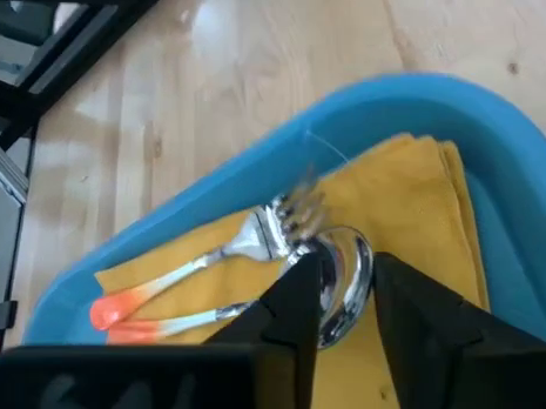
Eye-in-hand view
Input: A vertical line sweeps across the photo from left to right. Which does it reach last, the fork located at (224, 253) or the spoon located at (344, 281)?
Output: the spoon
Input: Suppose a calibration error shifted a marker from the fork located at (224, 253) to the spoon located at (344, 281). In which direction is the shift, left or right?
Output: right
